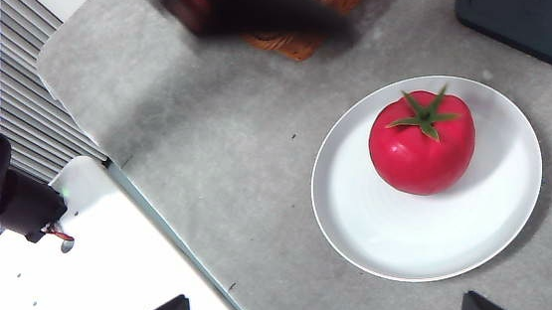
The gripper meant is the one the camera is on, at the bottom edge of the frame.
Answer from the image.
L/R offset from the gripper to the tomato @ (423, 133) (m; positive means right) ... 0.068
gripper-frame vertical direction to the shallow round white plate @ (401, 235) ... down
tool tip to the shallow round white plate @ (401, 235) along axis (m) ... 0.226
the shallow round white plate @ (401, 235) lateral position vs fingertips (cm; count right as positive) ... 6.1
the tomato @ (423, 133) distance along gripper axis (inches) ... 8.2
